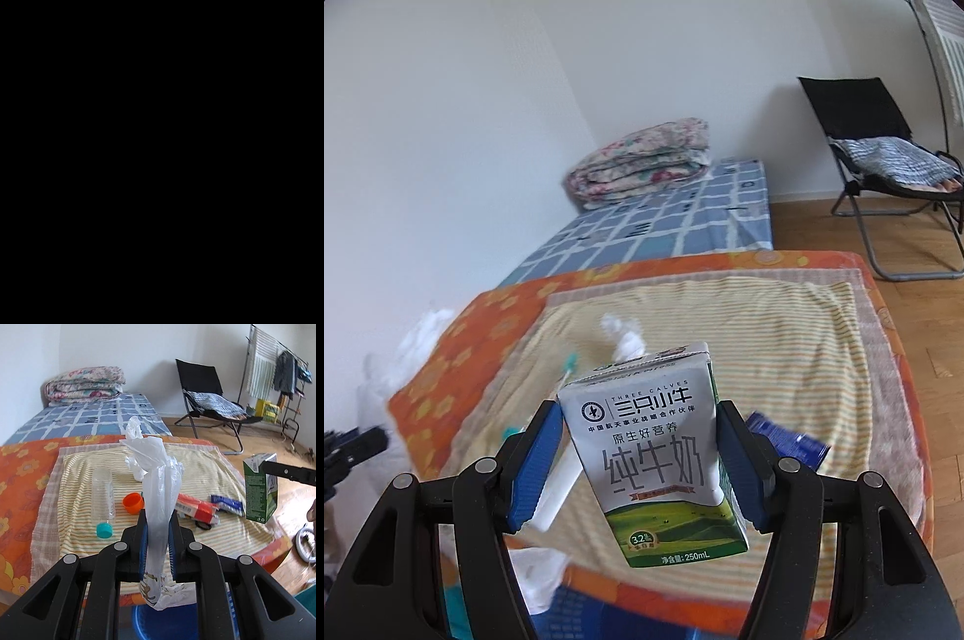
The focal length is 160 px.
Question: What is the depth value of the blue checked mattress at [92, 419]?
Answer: 895 mm.

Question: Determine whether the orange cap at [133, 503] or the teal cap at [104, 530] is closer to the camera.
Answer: The teal cap.

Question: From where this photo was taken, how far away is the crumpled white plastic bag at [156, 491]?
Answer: 103 mm.

